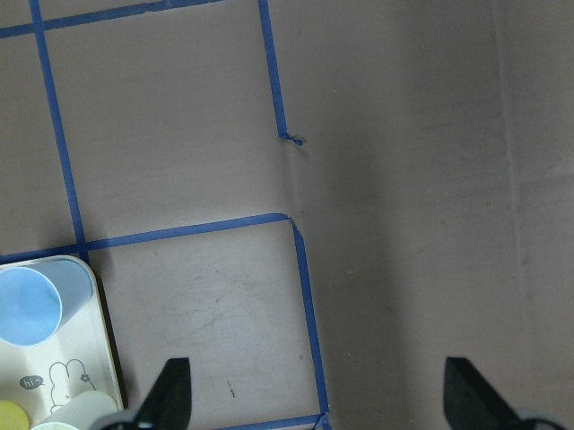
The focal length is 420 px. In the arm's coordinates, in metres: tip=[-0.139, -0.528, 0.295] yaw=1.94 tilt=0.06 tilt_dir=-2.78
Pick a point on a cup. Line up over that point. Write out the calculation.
Cup: at (42, 295)
Spot straight below the gripper: (302, 255)
Offset right in the picture: about -0.289 m
Offset up in the picture: about -0.037 m
Picture right, in the arm's axes = (cos(yaw), sin(yaw)) = (cos(1.94), sin(1.94)) = (-0.361, 0.933)
Picture up, in the arm's axes = (-sin(yaw), cos(yaw)) = (-0.933, -0.361)
Move = offset right * picture right + offset up * picture up = -0.289 * (-0.361, 0.933) + (-0.037) * (-0.933, -0.361) = (0.139, -0.256) m
New position = tip + move = (-0.139, -0.528) + (0.139, -0.256) = (0.000, -0.784) m
Length of the move = sqrt(0.139^2 + (-0.256)^2) = 0.291 m
Lined up before moving (within 0.02 m)? 0.291 >= 0.02, so no
